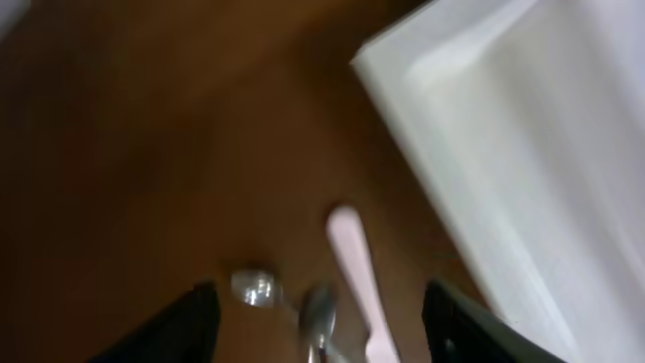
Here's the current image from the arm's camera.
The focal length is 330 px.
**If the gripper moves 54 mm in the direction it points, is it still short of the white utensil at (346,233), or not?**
Yes

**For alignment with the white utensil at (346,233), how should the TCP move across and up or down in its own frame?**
It's 17 mm right and 64 mm down.

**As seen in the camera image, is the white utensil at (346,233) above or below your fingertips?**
In the camera image, the white utensil at (346,233) is above the fingertips.

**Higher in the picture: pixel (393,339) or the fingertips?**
The fingertips are higher in the picture.

